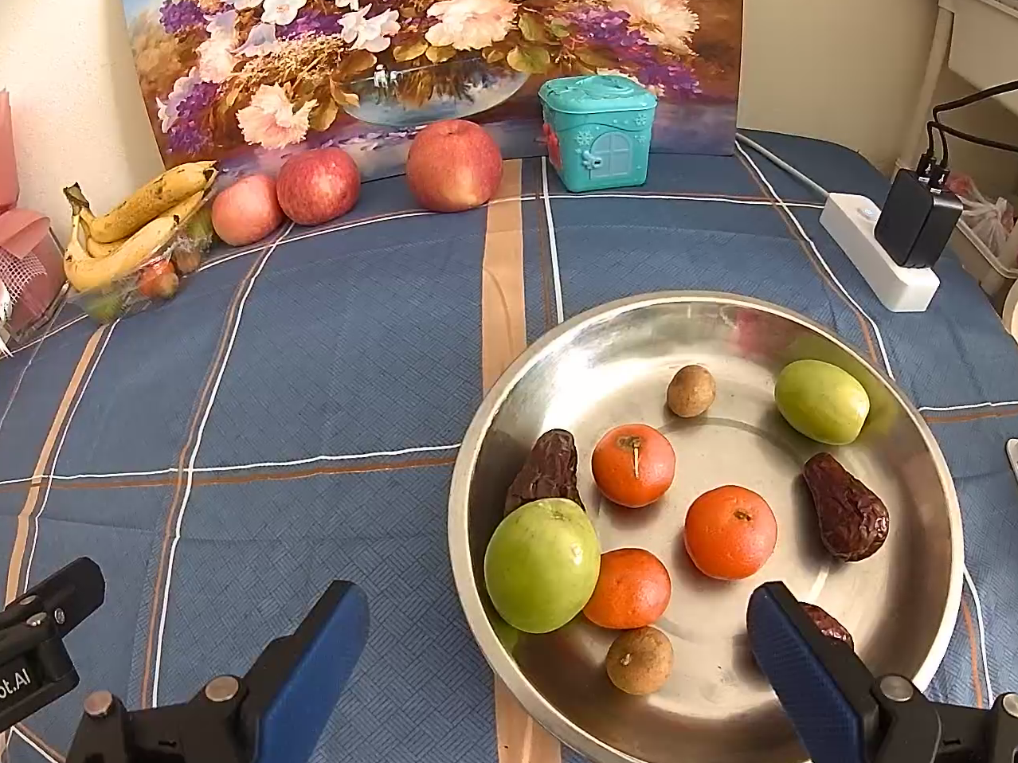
(1) For a two-finger grasp, how wide is the big green fruit located at (546,552), in centimeters?
Solution: approx. 3.9 centimeters
(2) Say which is more distant from the camera: the big green fruit located at (546,552) or the flower painting located at (430,38).
Solution: the flower painting
(3) distance camera the steel plate located at (714,732)
Report lengths in centimeters.
Solution: approx. 16.4 centimeters
(4) How far does the white power strip located at (904,290) lie from the point of view of this shot, in centimeters?
Solution: approx. 27.0 centimeters
